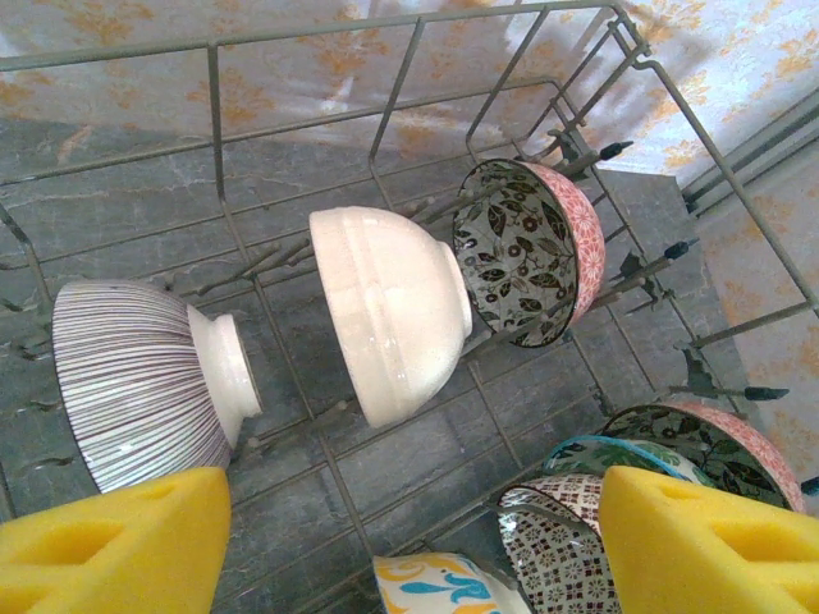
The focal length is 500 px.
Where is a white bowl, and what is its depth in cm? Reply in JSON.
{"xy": [390, 280], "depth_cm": 21.7}
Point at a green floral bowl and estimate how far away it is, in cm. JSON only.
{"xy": [590, 453], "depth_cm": 28.8}
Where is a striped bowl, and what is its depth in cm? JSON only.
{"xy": [158, 386], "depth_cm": 18.3}
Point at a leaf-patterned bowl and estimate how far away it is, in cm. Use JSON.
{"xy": [530, 250], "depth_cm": 35.1}
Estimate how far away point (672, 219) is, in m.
0.509
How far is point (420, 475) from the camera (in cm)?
33.7
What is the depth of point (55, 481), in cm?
27.6
